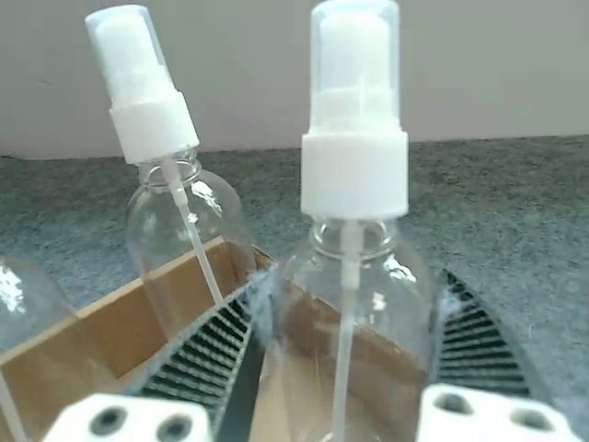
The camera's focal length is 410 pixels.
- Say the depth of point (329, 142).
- Point (329, 142) is at a depth of 78 millimetres.
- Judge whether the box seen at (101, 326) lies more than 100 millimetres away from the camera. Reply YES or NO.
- YES
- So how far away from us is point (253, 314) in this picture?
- The camera's distance to point (253, 314) comes out to 103 millimetres.
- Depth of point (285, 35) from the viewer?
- Point (285, 35) appears at a camera distance of 322 millimetres.
